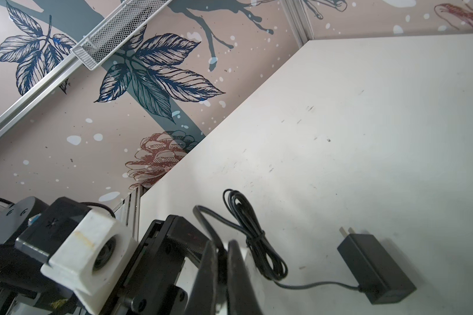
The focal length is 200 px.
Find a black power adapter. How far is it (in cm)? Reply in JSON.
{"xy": [385, 284], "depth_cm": 16.9}
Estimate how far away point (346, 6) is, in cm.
49.5
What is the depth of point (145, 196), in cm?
60.2
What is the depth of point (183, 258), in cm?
20.2
